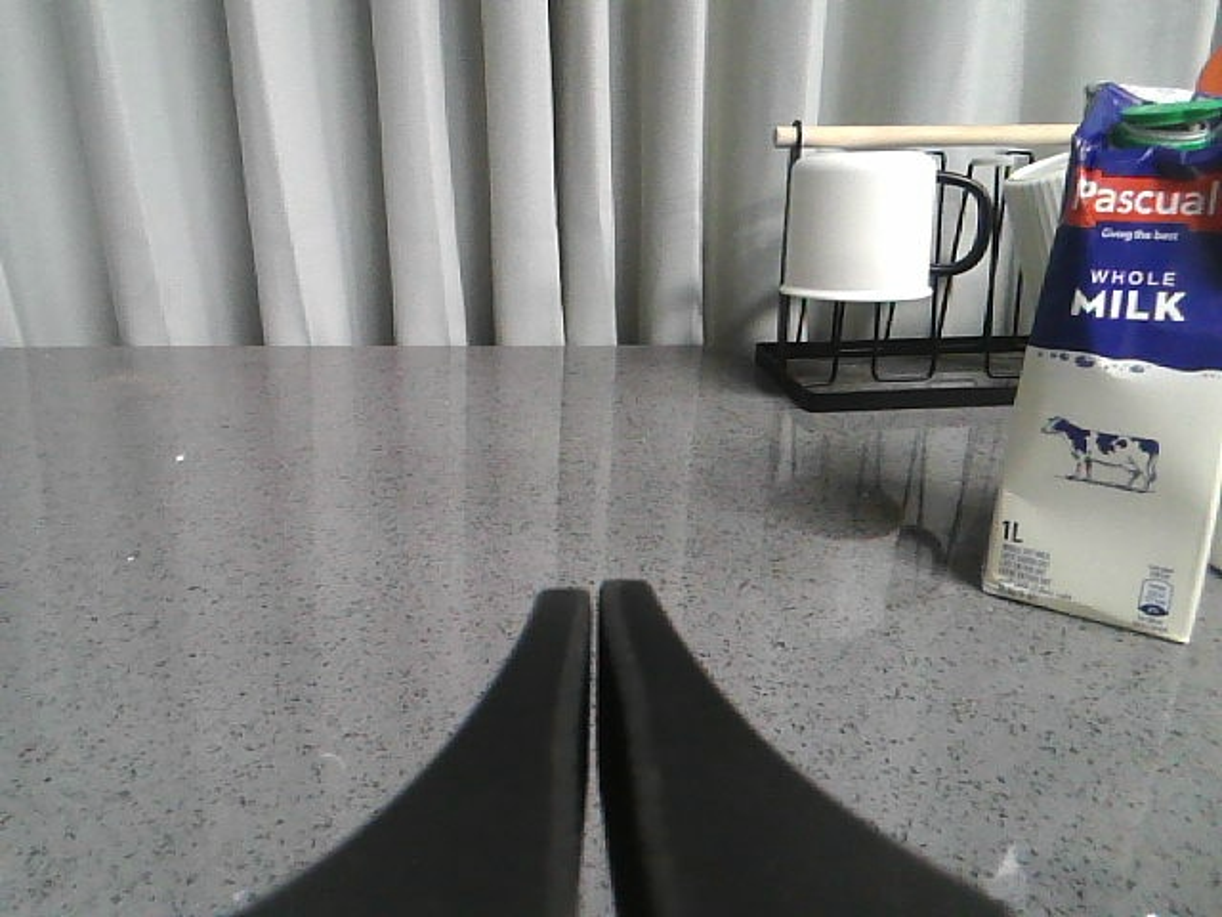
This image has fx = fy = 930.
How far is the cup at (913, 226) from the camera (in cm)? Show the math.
True span ≈ 13.2 cm
Opposite edges: (787, 226), (990, 226)
Span in pixels = 990 - 787 = 203 px
Distance from the camera = focal length * true span / span in pixels = 930 * 13.2 / 203 = 60.5 cm
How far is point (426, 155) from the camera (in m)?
0.74
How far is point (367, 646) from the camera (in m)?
0.35
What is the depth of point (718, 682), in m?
0.34
